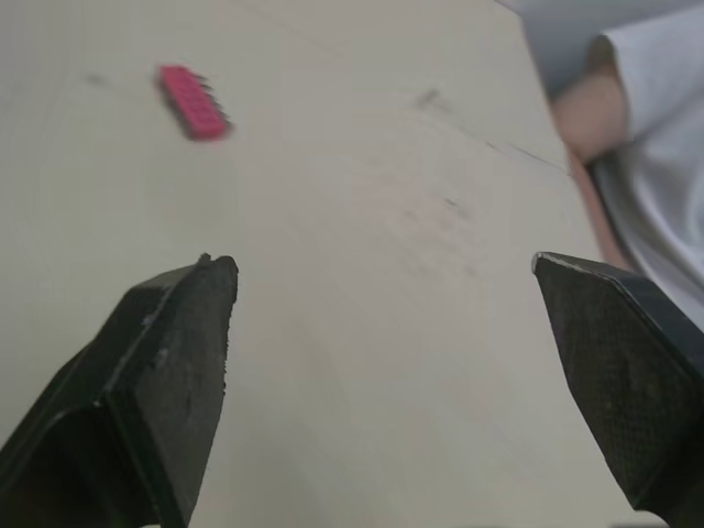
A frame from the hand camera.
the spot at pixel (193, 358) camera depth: 7.0 cm.
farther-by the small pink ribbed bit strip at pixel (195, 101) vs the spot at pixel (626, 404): 16.4 cm.
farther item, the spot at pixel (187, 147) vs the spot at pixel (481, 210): The spot at pixel (481, 210).
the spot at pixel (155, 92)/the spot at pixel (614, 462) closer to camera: The spot at pixel (614, 462).
